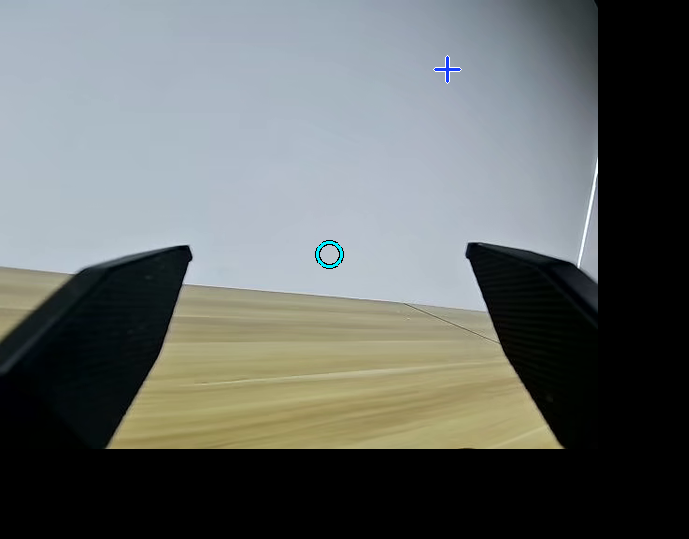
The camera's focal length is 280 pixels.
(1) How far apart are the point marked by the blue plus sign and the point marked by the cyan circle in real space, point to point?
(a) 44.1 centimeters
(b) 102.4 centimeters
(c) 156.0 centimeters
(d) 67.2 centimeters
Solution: d
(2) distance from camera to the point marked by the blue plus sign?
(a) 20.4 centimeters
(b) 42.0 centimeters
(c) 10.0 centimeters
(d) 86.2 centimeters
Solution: d
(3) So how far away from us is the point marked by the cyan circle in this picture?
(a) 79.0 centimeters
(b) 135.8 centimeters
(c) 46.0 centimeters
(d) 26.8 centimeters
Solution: a
